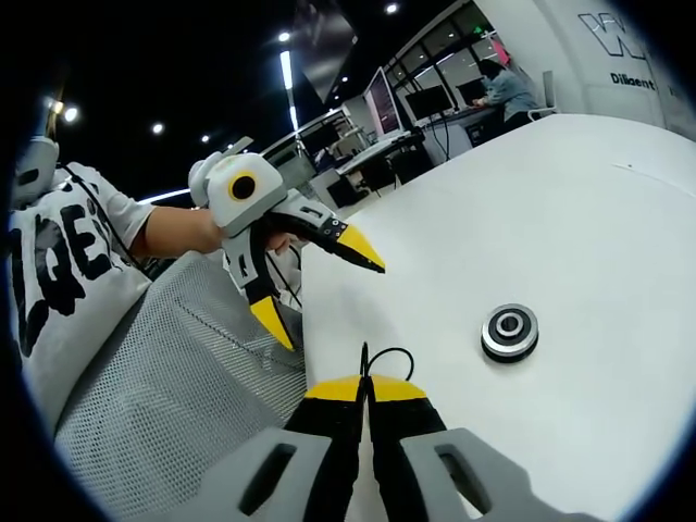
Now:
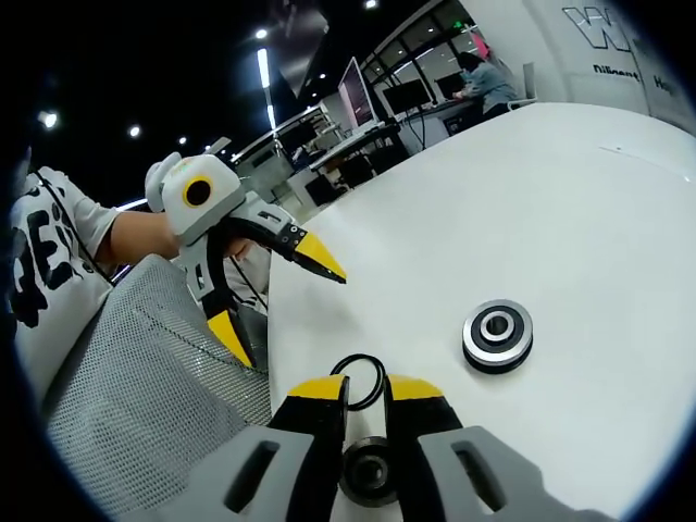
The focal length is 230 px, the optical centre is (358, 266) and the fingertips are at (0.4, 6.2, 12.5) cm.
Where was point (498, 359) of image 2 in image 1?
[509, 351]
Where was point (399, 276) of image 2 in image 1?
[426, 278]
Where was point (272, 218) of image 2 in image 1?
[313, 212]
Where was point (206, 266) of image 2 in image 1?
[249, 257]
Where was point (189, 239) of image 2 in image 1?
[232, 232]
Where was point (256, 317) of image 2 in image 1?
[290, 311]
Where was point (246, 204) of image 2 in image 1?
[288, 201]
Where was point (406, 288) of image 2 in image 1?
[432, 289]
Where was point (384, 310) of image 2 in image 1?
[413, 307]
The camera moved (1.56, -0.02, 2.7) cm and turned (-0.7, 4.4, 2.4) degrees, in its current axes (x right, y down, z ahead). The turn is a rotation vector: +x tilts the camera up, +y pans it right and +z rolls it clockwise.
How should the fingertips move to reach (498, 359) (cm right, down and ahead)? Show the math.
Match in image 1: (509, 351)
Lens distortion: large, but it has little effect on this depth
With the camera's turn undone = (509, 351) rotated by (0.7, -4.4, -2.4) degrees = (487, 338)
Shift in y = 338 - 359 = -21 px
Pixels from centre = 338 - 266 = 72 px
Depth = (focal length × move down - pixels from centre × move ahead) / shift = (230 × (-0.02) - 72 × 2.7) / (-21) = (-4.6 - 194.4) / (-21) = -199 / (-21) = 9.5 cm
Right of the camera ≈ 7.1 cm
Down from the camera ≈ 4.7 cm
Offset = (right, down, depth) - fingertips = (7.1, 4.7, 9.5) - (0.4, 6.2, 12.5) = (6.7, -1.5, -3.0) cm
Between the fingers? no
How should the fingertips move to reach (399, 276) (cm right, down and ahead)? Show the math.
Match in image 1: (426, 278)
Lens distortion: small
With the camera's turn undone = (426, 278) rotated by (0.7, -4.4, -2.4) degrees = (408, 273)
Shift in x = 408 - 399 = 9 px, too small to triangulate
Estimated depth ≈ 21.4 cm
Right of the camera = (x - centre x) × depth / focal length = (399 - 358) × 21.4 / 230 = 3.8 cm
Down from the camera = (y - centre y) × depth / focal length = (276 - 266) × 21.4 / 230 = 0.9 cm
Offset = (right, down, depth) - fingertips = (3.8, 0.9, 21.4) - (0.4, 6.2, 12.5) = (3.4, -5.3, 8.9) cm
Between the fingers? no
